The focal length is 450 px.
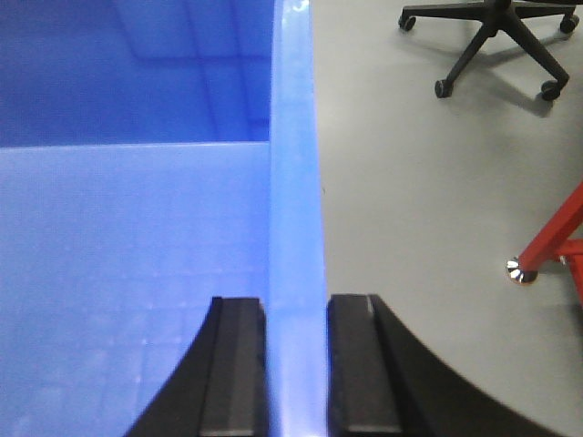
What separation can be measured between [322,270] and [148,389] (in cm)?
24.8

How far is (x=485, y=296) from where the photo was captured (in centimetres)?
123.4

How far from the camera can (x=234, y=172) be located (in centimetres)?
33.4

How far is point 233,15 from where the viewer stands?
29.3cm

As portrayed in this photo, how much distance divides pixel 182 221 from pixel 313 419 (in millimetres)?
217

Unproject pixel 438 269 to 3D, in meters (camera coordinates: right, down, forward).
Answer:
(0.427, 0.184, 1.288)

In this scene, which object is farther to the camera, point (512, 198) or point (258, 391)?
point (512, 198)

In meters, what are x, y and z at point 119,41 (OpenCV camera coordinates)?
(-0.099, -0.096, 0.267)

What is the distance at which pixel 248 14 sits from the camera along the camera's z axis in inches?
11.61

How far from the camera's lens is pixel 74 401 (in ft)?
0.812

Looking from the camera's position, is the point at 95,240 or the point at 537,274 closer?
the point at 95,240

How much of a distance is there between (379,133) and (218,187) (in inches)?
53.90

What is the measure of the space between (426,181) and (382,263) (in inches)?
13.20

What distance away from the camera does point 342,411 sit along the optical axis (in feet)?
0.256

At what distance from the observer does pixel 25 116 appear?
12.04 inches

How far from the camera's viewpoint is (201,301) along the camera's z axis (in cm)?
32.8

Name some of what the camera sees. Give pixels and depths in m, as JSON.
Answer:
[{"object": "bin", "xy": [127, 254], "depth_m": 0.292}]

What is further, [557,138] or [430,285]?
[557,138]
